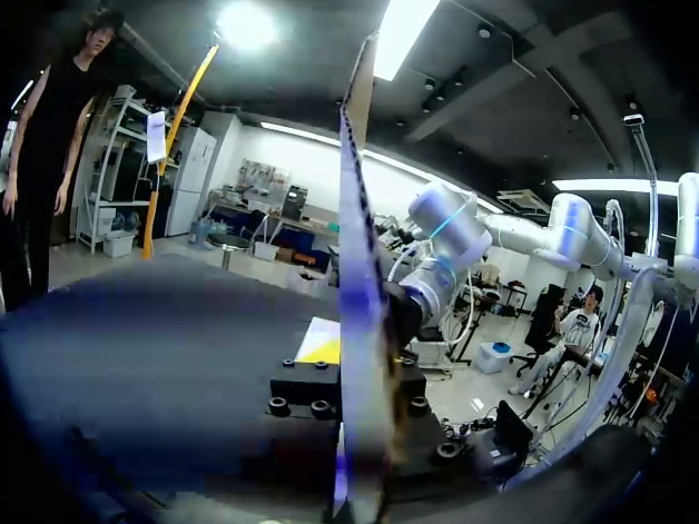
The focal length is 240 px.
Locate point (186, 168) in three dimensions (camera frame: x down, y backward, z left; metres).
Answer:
(-1.502, -2.937, 2.665)

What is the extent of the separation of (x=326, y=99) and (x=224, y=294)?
4.454 metres

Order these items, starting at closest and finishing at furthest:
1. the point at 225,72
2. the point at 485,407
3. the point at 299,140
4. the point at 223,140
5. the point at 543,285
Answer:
the point at 485,407 → the point at 225,72 → the point at 223,140 → the point at 299,140 → the point at 543,285

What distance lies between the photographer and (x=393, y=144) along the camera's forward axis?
4488 mm

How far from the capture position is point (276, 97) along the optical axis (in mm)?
3722

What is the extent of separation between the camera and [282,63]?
2575 millimetres

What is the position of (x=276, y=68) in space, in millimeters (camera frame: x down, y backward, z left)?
(-3112, -2696, 1182)

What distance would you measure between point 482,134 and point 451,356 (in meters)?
3.703

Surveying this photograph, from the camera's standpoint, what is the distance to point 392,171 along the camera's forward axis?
4877mm

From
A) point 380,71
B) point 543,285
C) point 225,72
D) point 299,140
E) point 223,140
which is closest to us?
point 380,71

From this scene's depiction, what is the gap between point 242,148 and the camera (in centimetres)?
431.9

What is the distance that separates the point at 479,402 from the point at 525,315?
5831 millimetres

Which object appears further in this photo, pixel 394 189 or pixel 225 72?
pixel 394 189

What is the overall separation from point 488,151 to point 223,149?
5.391 m

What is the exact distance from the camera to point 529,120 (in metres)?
2.214

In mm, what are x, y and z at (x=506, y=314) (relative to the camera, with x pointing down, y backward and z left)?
(1456, -5242, -4266)

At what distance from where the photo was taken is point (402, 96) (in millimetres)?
3094

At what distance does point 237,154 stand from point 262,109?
1.116 metres

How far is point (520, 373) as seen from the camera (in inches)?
76.38

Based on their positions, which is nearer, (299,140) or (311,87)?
(311,87)

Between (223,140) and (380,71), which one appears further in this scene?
(223,140)

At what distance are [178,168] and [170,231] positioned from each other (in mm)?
1045

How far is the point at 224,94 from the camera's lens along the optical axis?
136.68 inches
